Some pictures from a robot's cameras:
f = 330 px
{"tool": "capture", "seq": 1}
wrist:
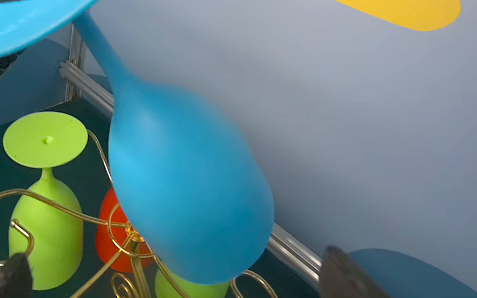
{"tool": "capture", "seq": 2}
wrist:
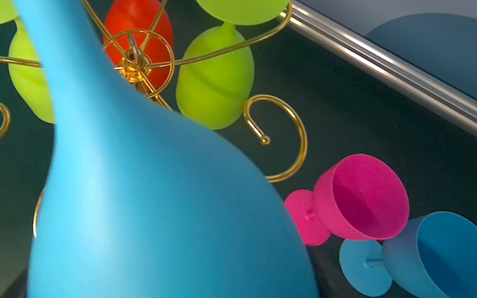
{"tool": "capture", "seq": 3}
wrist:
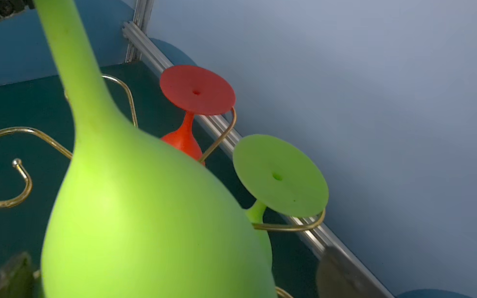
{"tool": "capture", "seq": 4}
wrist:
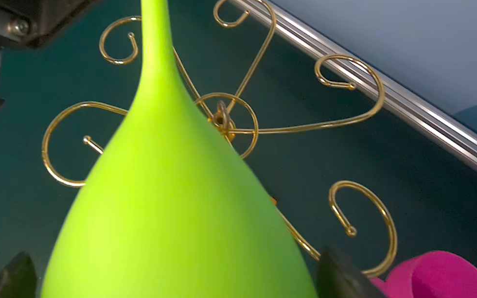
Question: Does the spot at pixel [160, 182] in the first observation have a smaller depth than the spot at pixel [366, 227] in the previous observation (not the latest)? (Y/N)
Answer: Y.

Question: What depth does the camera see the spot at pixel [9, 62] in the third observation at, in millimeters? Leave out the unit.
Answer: 679

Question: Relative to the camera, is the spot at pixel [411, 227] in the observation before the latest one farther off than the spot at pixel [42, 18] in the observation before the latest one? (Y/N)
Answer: Y.

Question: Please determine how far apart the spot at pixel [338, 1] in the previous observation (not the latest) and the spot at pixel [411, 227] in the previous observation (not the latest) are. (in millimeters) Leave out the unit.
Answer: 333

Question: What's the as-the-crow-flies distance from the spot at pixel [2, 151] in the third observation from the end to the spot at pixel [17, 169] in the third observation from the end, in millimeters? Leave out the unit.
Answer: 39

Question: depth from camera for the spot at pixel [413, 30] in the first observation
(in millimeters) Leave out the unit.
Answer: 505

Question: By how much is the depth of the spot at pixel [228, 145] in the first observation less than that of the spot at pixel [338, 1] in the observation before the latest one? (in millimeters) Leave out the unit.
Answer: 365

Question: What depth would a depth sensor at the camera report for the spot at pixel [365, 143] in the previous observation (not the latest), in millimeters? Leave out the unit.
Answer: 579

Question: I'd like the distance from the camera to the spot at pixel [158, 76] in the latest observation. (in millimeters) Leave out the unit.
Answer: 84

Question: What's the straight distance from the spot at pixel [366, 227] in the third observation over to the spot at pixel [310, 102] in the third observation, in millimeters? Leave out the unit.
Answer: 208

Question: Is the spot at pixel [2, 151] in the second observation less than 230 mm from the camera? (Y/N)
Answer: N.

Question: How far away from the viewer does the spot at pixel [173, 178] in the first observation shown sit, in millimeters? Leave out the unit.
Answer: 144

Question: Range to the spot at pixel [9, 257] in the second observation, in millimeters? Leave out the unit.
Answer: 440

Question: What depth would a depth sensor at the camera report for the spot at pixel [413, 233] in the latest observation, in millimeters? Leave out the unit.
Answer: 599

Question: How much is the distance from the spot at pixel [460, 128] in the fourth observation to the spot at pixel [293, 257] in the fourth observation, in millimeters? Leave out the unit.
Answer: 606

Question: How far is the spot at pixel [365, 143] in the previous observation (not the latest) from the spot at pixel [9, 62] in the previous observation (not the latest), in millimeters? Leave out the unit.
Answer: 769

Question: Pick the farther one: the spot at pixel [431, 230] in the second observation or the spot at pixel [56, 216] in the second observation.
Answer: spot at pixel [431, 230] in the second observation

